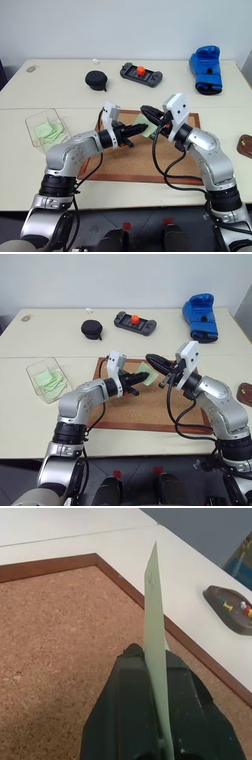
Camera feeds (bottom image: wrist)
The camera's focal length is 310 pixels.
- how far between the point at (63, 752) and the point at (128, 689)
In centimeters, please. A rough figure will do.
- about 11 centimeters
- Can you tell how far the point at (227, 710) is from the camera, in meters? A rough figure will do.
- about 0.25 meters
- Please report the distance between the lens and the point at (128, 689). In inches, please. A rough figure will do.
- about 3 inches
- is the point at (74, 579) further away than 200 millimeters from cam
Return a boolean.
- true
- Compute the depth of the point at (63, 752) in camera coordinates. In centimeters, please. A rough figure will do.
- about 16 centimeters
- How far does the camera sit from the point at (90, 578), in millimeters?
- about 300 millimeters
